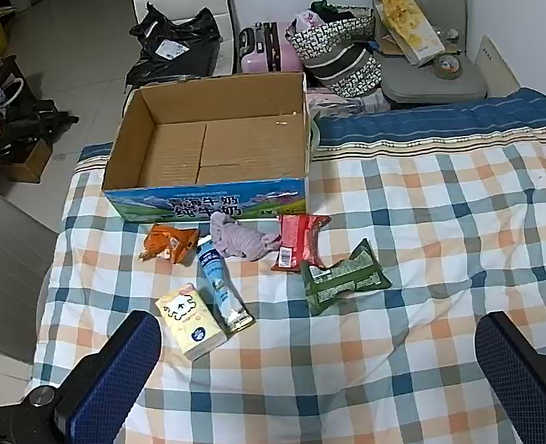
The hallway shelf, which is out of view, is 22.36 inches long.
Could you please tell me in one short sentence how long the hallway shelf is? The hallway shelf is 22.36 inches long.
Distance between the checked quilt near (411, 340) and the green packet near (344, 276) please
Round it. ~0.13 m
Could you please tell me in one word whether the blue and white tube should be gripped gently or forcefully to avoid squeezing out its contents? Gently
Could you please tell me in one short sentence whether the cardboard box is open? Yes, the cardboard box is open.
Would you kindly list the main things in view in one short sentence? There is an open cardboard box, a blue and white tube, a yellow and white pack, orange, red and green packets, and a soft purple item on a checked cloth, with bags and a chair behind.
